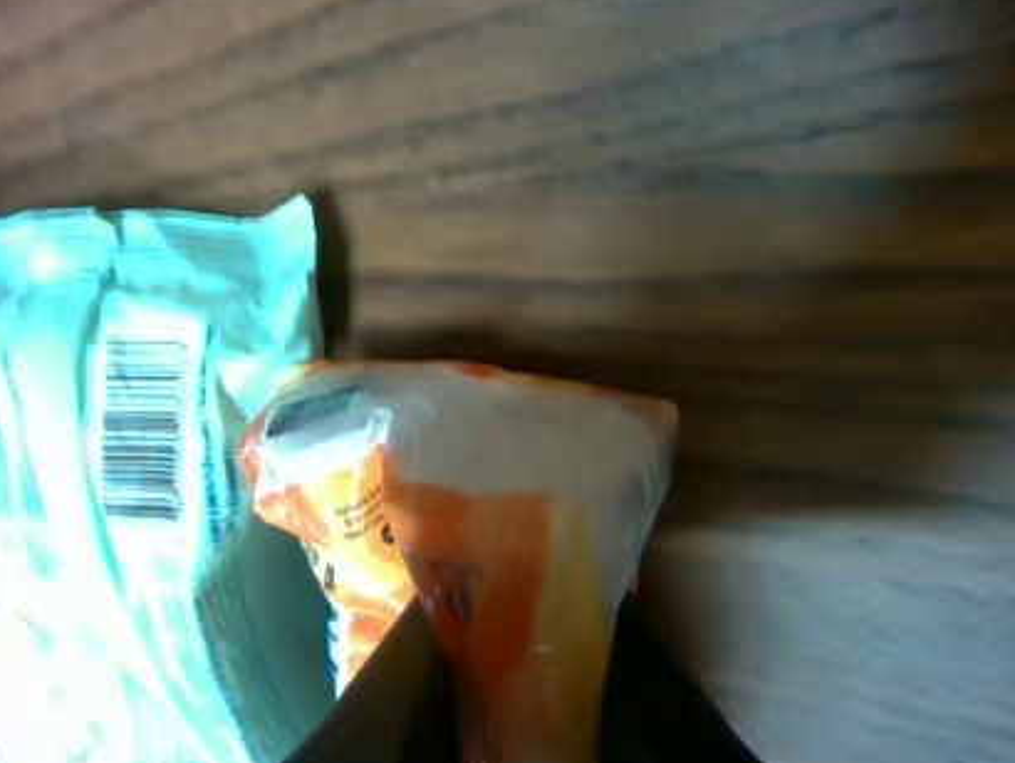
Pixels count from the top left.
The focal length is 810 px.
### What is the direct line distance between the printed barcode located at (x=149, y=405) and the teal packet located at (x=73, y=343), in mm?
About 13 millimeters

